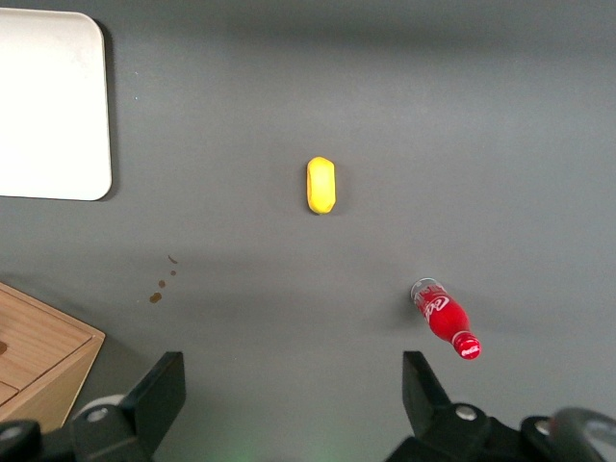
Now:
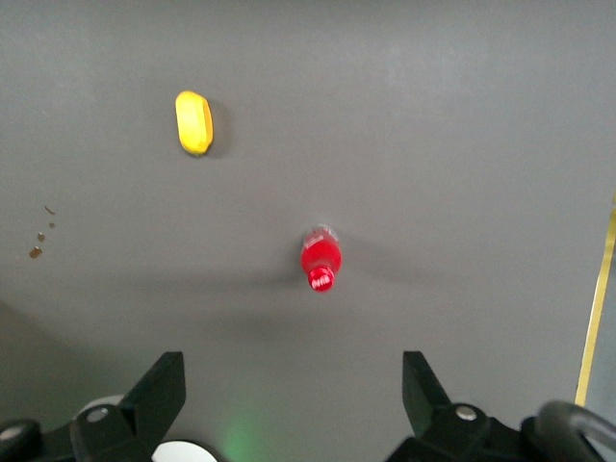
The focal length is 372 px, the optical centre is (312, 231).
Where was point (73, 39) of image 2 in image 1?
[210, 104]
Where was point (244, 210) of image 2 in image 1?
[358, 263]
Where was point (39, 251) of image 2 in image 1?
[159, 296]
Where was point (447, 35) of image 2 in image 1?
[557, 109]
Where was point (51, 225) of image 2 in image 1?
[173, 273]
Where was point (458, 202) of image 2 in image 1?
[556, 260]
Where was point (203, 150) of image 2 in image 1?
[328, 210]
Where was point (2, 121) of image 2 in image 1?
[136, 177]
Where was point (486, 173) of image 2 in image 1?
[584, 234]
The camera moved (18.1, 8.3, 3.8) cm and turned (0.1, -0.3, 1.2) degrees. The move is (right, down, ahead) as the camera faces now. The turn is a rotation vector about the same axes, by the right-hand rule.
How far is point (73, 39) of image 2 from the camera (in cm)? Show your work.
Match in image 1: (210, 104)
Lens distortion: small
Without the rotation = (210, 104) rotated by (-0.1, 0.3, -1.2) degrees = (210, 107)
Parallax in x = 210 - 73 = 137 px
Pixels from centre = 210 - 312 = -102 px
Depth = (focal length × move right - pixels from centre × move ahead) / parallax = (372 × 18.1 - (-102) × 3.8) / 137 = (6733.2 - (-387.6)) / 137 = 7120.8 / 137 = 52.0 cm
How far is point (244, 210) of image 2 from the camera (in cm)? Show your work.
Match in image 1: (358, 263)
Lens distortion: small
Without the rotation = (358, 263) rotated by (-0.1, 0.3, -1.2) degrees = (361, 263)
Parallax in x = 361 - 244 = 117 px
Pixels from centre = 361 - 312 = 49 px
Depth = (focal length × move right - pixels from centre × move ahead) / parallax = (372 × 18.1 - 49 × 3.8) / 117 = (6733.2 - 186.2) / 117 = 6547 / 117 = 56.0 cm
